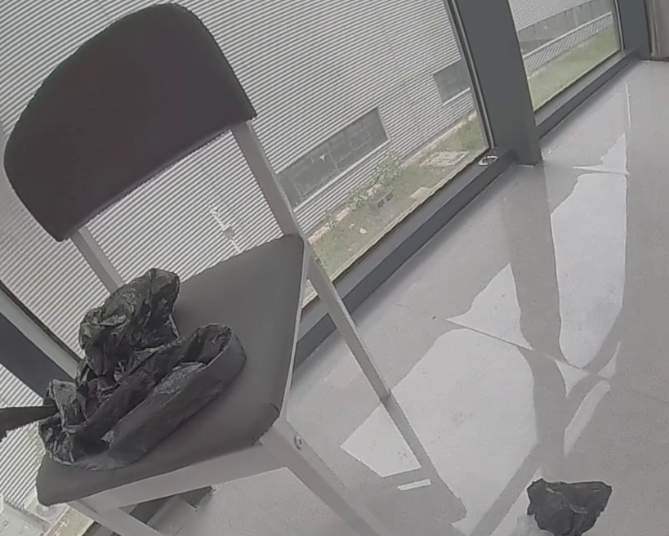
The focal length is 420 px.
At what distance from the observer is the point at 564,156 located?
4.652 feet

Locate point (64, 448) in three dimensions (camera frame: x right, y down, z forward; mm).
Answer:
(-301, 176, 392)

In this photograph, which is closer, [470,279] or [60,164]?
[60,164]

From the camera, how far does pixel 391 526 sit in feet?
2.080

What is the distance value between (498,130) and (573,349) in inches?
37.29

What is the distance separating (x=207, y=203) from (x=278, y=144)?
0.746ft

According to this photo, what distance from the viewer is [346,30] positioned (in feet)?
3.668

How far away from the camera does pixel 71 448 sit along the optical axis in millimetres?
386

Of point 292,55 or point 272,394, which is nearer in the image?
point 272,394

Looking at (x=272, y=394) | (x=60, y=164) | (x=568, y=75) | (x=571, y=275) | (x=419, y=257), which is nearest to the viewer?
(x=272, y=394)

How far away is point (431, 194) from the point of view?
4.582 feet

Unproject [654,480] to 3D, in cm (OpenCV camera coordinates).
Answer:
(50.3, 30.2, 48.7)

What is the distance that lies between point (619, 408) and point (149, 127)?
0.866m

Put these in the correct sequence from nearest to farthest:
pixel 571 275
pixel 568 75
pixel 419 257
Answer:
1. pixel 571 275
2. pixel 419 257
3. pixel 568 75

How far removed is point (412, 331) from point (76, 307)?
756 millimetres

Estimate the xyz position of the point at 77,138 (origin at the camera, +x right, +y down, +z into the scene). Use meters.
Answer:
(-0.366, -0.202, 0.579)

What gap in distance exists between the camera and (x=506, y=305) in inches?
37.20

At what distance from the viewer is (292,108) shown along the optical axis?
3.504 ft

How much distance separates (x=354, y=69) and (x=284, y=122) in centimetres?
26.2

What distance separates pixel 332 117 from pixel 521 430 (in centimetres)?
89.4

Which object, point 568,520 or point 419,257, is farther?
point 419,257

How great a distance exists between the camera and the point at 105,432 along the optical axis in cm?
38.8

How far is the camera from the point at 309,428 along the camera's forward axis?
0.910m
